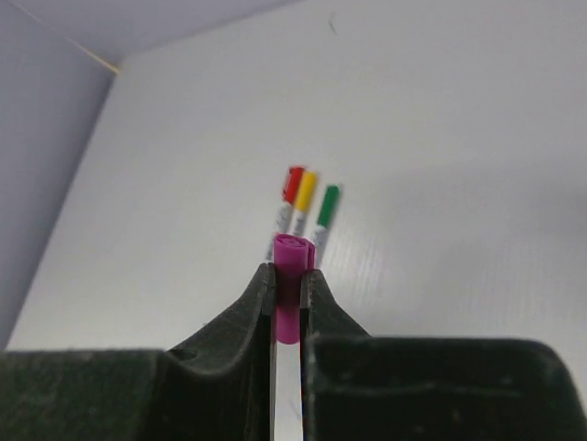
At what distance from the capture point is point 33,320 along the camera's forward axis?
65.9 cm

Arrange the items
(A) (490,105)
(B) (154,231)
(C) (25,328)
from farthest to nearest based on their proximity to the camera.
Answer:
(C) (25,328) > (B) (154,231) > (A) (490,105)

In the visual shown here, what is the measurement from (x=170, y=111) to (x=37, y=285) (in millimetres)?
352

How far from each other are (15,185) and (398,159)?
661 millimetres

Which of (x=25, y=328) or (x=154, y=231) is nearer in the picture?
(x=154, y=231)

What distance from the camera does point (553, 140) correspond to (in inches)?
12.39

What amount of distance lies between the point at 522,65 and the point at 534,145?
0.260 feet

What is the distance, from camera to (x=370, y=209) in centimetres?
38.6

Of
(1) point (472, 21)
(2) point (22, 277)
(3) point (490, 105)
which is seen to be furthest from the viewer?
(2) point (22, 277)

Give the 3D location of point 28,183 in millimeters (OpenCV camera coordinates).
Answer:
(-456, -63, 750)

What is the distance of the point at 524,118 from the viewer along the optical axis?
334mm

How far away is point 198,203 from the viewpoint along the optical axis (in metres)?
0.53

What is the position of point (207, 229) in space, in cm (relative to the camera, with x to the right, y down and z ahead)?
(-10.1, 1.0, 50.5)

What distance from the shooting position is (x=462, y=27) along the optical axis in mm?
399

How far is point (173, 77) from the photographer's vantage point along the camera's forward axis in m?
0.68

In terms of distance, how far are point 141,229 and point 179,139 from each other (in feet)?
0.45

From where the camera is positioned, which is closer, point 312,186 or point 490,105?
point 490,105

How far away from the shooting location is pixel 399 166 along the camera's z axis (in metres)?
0.39

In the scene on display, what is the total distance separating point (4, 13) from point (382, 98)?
674mm

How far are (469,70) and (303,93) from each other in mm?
187

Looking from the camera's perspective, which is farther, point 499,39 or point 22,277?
point 22,277

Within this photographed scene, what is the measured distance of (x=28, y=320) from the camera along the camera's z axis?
0.67 metres

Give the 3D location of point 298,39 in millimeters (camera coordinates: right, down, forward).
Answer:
(6, -227, 534)
